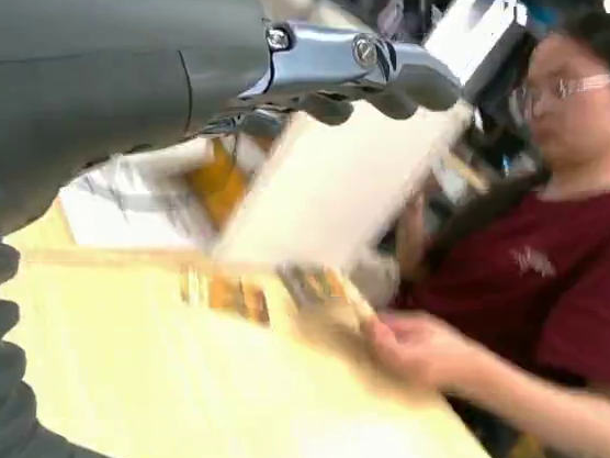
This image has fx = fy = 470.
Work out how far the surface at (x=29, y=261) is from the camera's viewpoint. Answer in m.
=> Roughly 0.330 meters.
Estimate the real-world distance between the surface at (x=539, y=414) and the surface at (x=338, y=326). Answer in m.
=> Roughly 0.218 meters.
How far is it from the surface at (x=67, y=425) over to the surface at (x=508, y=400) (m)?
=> Roughly 0.382 meters.
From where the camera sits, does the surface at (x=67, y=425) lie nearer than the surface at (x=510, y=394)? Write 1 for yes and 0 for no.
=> 1
